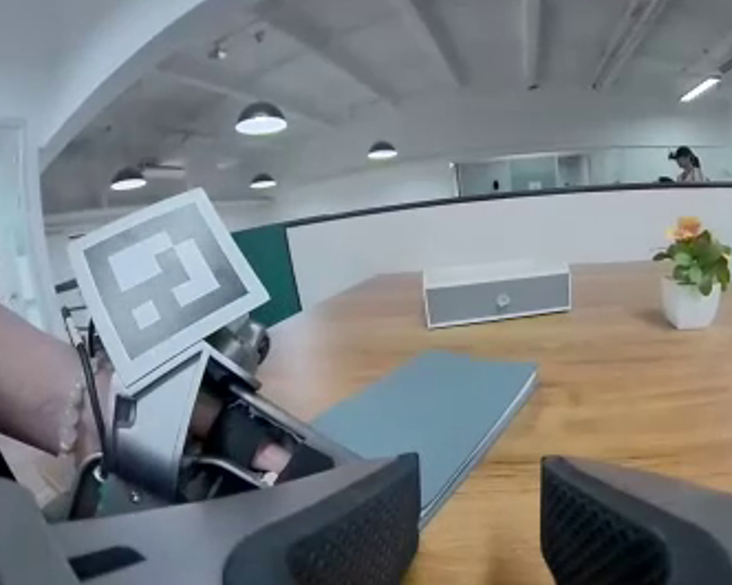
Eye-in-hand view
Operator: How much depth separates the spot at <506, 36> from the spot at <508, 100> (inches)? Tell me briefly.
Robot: Looks like 42.6 in.
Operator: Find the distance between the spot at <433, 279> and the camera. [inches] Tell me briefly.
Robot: About 20.9 in.
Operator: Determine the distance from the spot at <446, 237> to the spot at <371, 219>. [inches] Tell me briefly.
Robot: About 10.7 in apart.
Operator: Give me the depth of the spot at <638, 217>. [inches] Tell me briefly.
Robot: Around 29.8 in.
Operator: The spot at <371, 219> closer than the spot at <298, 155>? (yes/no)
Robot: Yes.
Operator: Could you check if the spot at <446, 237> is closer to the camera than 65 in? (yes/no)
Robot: Yes.
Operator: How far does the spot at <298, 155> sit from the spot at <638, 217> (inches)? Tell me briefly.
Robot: Straight line: 271.2 in.
